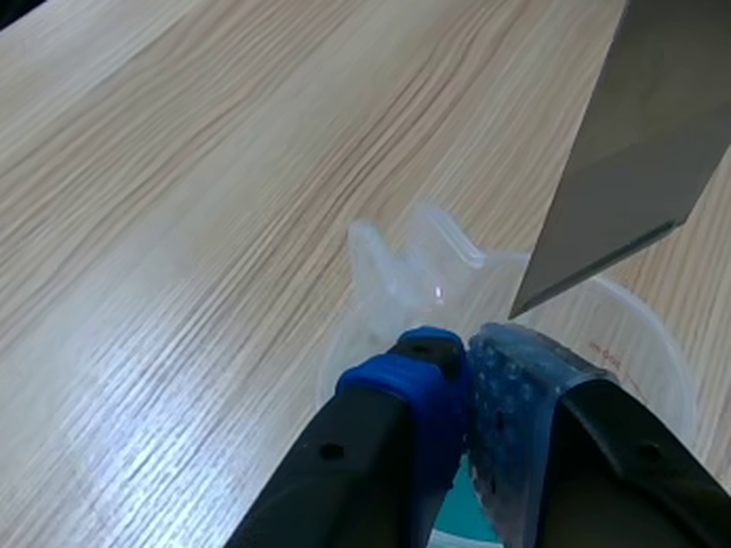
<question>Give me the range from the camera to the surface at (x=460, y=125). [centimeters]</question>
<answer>41.6</answer>
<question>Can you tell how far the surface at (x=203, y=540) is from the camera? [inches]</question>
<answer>10.5</answer>
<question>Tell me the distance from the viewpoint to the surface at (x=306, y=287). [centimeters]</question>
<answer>34.2</answer>
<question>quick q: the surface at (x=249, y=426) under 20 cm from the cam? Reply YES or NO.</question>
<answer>NO</answer>
